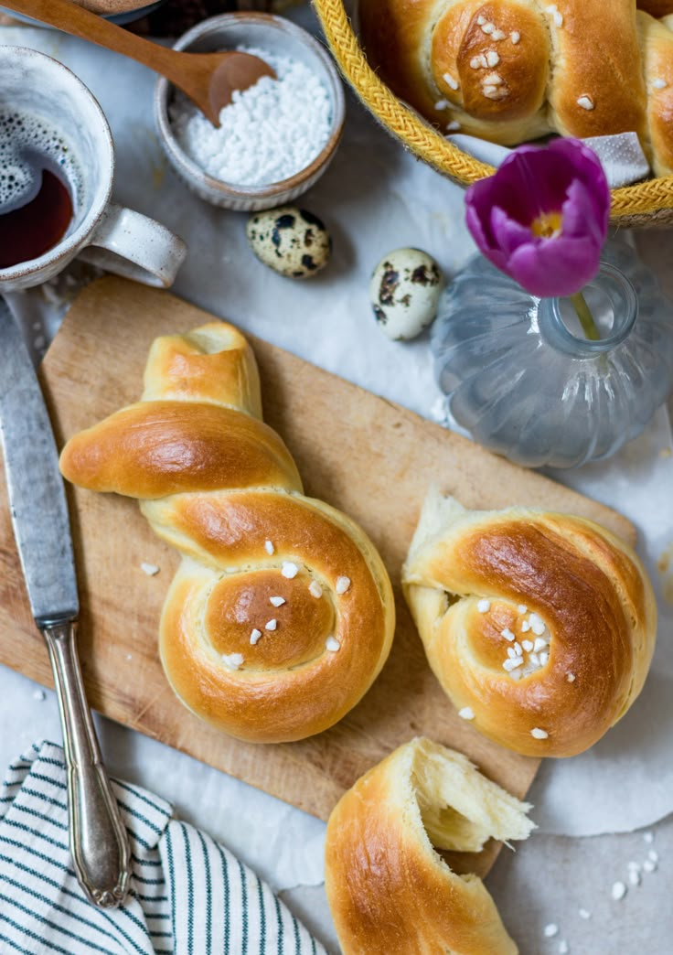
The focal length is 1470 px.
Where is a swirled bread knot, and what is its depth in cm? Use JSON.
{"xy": [241, 548], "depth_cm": 49.7}
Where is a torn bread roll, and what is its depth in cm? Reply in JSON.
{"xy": [529, 622], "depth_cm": 49.9}
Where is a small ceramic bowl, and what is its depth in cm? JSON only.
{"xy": [263, 40], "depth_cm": 52.8}
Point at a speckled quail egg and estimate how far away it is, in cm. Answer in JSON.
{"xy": [406, 292], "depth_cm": 53.0}
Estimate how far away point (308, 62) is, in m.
0.528
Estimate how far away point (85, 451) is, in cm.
50.5
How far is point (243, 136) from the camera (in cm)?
51.9
